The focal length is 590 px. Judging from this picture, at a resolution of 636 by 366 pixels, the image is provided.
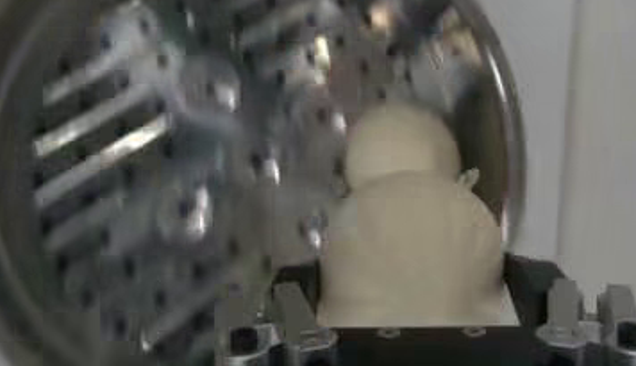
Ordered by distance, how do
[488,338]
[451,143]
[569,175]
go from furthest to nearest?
1. [569,175]
2. [451,143]
3. [488,338]

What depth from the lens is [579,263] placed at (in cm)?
58.6

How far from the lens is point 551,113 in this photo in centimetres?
60.7

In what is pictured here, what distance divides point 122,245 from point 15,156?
7.3 cm

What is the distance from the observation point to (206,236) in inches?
14.23

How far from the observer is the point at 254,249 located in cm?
36.8

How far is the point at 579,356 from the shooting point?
0.15 metres

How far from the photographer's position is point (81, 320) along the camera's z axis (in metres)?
0.34

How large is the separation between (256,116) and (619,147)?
1.273 ft

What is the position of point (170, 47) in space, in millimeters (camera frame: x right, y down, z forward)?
(-88, -82, 363)

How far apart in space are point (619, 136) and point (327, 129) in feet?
1.14

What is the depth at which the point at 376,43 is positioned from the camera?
38.9 cm

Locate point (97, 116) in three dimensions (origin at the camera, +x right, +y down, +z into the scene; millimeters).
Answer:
(-125, -38, 351)

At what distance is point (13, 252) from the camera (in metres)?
0.33

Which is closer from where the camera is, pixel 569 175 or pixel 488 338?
pixel 488 338

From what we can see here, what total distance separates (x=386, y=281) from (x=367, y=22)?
218mm

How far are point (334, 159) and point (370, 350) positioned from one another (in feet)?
0.75

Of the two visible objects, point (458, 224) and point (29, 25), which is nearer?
point (458, 224)

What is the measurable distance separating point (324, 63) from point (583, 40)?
382mm

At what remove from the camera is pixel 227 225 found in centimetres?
36.5

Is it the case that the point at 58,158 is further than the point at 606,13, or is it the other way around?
the point at 606,13

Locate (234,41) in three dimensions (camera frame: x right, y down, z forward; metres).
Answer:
(-0.051, -0.088, 0.372)

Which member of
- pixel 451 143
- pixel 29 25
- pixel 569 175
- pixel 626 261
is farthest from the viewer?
pixel 569 175
